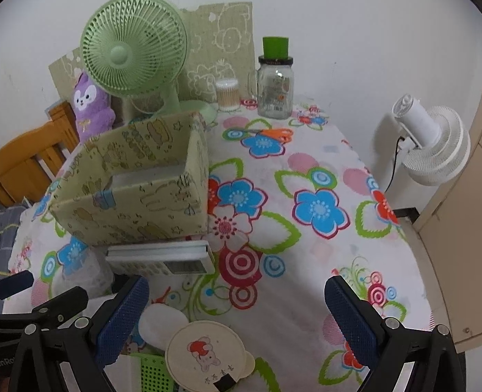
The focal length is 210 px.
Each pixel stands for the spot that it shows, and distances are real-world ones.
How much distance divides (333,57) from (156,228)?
601mm

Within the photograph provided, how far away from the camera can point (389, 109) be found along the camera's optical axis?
0.57 metres

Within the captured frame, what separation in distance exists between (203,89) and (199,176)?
407 millimetres

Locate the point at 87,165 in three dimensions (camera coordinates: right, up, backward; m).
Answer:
(-0.241, 0.054, -0.269)

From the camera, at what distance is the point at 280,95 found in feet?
1.32

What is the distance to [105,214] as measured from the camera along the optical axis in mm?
199

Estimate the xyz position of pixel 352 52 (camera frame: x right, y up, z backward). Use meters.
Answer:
(0.315, 0.417, -0.442)

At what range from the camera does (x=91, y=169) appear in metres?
0.28

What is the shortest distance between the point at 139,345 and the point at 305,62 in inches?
26.51

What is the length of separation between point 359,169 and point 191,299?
1.081 feet

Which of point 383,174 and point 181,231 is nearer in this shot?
point 181,231

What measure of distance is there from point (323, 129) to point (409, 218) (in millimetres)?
1168

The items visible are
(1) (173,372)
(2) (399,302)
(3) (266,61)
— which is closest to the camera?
(1) (173,372)

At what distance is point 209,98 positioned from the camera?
545mm

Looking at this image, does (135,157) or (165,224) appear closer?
(165,224)

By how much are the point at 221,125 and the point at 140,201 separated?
0.995ft

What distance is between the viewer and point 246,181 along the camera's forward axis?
31.9 cm

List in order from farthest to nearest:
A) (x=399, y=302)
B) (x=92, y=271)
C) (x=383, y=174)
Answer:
(x=383, y=174)
(x=92, y=271)
(x=399, y=302)

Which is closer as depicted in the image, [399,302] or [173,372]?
[173,372]

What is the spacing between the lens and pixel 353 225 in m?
0.25

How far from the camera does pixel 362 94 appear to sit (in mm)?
537

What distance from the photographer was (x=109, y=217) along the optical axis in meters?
0.20

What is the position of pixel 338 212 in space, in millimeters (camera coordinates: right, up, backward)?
(133, -19, -269)
